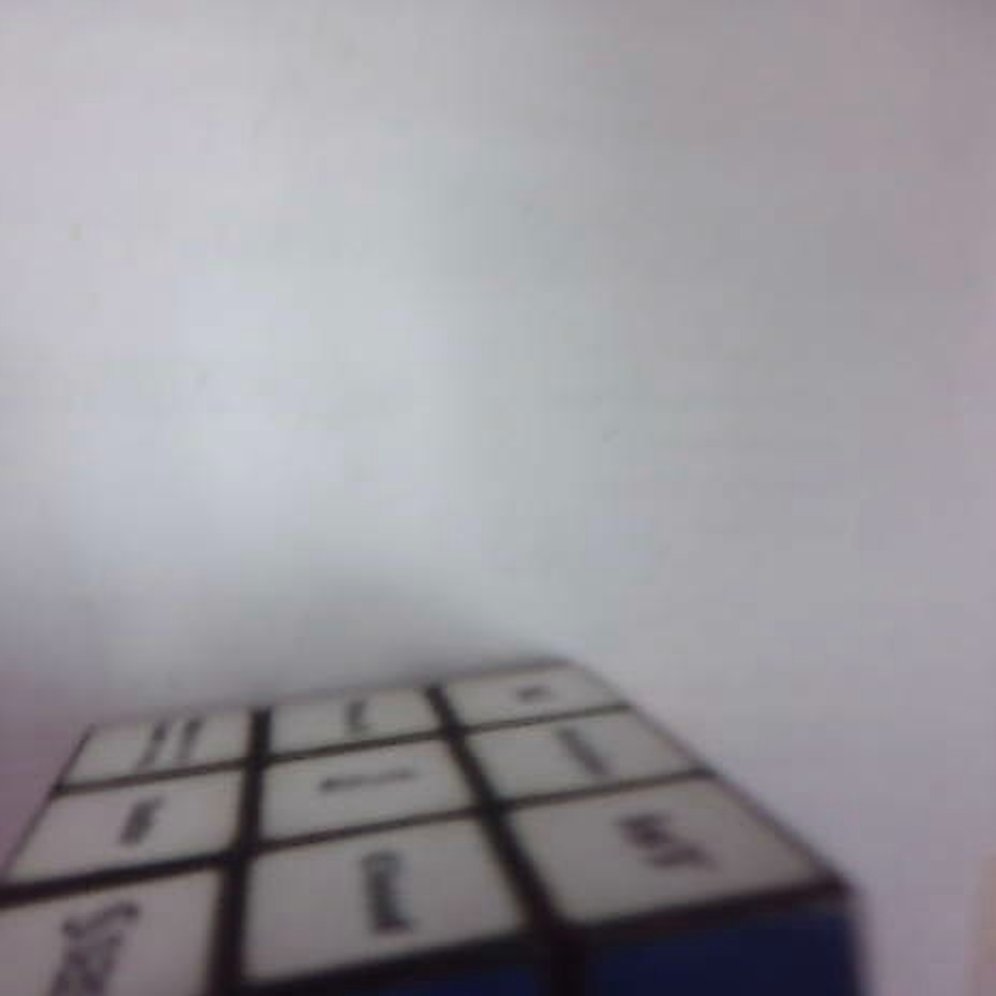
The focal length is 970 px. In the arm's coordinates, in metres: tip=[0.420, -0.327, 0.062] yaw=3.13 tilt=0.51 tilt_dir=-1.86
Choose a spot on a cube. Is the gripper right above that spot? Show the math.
Cube: pixel (392, 852)
Going straight down, the gripper lands at: (326, 839)
Error right in the picture ≈ 0.002 m
Error up in the picture ≈ 0.015 m
Picture right, in the arm's axes = (cos(yaw), sin(yaw)) = (cos(3.13), sin(3.13)) = (-1.000, 0.012)
Picture up, in the arm's axes = (-sin(yaw), cos(yaw)) = (-0.012, -1.000)
Move = error right × picture right + error up × picture up = 0.002 × (-1.000, 0.012) + 0.015 × (-0.012, -1.000) = (-0.002, -0.015) m
Target = tip + move = (0.420, -0.327) + (-0.002, -0.015) = (0.418, -0.342) m
Length of the move = √((-0.002)² + (-0.015)²) = 0.015 m
Lined up (within 0.02 m)? 0.015 < 0.02, so yes
